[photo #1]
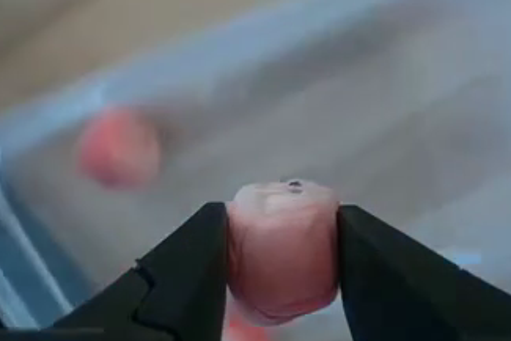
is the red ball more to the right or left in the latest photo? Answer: Left
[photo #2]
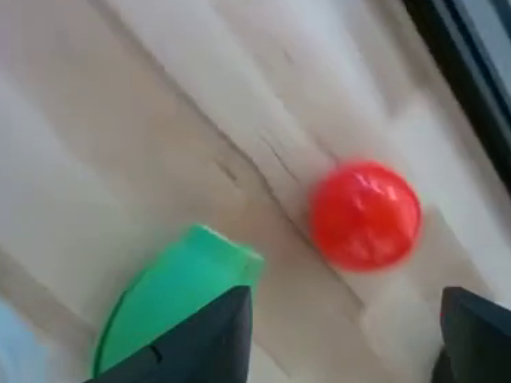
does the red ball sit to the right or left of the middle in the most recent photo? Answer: Right
